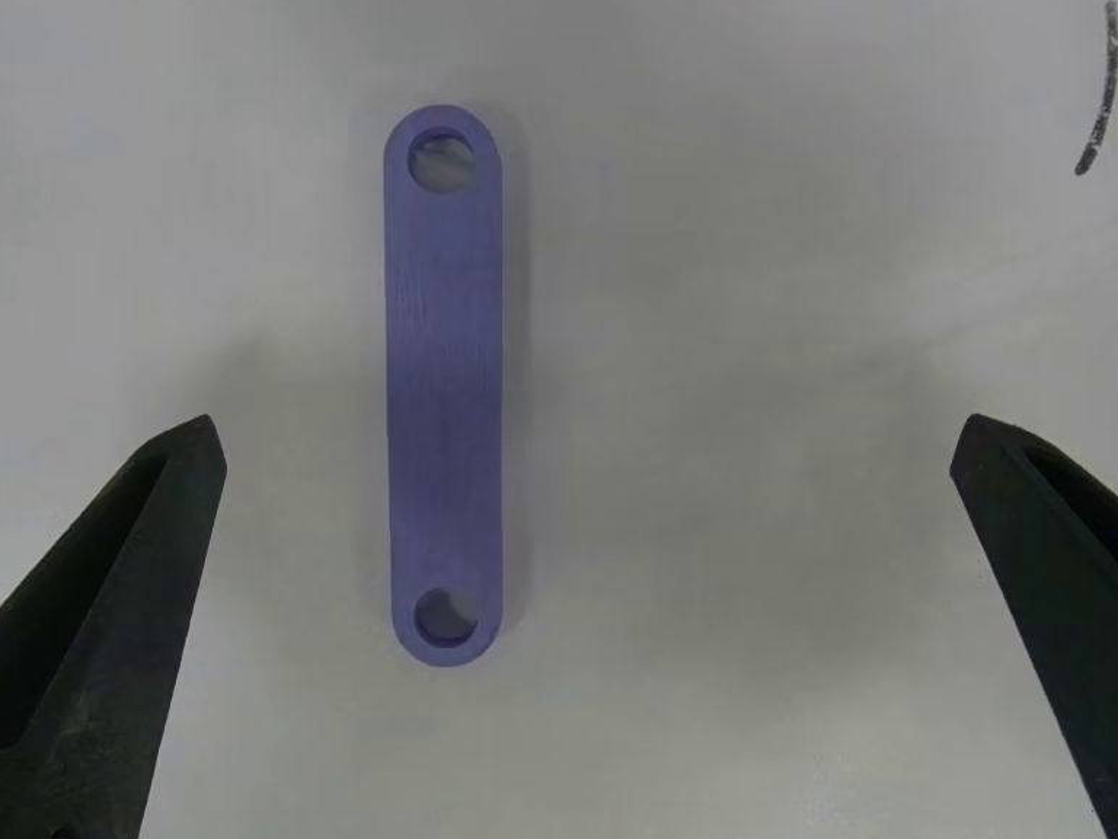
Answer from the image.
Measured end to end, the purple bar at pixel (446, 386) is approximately 88 millimeters.
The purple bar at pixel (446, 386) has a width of 18 millimeters.
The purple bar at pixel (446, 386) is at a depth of 148 millimeters.
